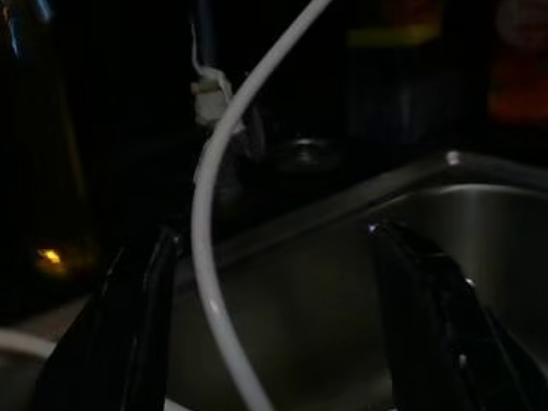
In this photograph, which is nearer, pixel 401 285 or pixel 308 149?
pixel 401 285

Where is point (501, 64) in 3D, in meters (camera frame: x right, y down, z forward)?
(0.235, -0.147, 0.639)

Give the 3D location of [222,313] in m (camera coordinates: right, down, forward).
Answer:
(-0.028, 0.057, 0.324)

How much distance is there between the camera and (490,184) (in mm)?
600

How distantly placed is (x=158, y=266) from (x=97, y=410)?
0.02 m

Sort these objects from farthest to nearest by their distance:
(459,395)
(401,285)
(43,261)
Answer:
(43,261)
(401,285)
(459,395)

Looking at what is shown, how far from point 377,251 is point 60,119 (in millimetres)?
344

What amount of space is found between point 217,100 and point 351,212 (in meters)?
0.16

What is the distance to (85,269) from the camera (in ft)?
1.47

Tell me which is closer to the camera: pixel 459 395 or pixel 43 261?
pixel 459 395

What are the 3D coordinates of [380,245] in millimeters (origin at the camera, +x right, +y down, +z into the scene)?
(17, 6, 100)

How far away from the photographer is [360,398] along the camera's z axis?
0.58m

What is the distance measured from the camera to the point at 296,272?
52.7 cm

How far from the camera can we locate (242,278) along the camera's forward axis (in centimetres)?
49.4

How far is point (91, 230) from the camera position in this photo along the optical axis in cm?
45.2

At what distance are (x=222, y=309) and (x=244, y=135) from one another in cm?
19.4

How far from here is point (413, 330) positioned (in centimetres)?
8.7

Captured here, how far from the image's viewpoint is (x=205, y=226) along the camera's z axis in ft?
1.13

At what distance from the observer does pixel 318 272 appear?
54.2 centimetres

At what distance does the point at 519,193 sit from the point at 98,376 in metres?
0.58

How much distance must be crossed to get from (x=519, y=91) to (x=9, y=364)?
54.1 centimetres

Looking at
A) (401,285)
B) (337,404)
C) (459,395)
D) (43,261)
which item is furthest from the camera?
(337,404)

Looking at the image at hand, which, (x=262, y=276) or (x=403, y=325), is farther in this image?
(x=262, y=276)
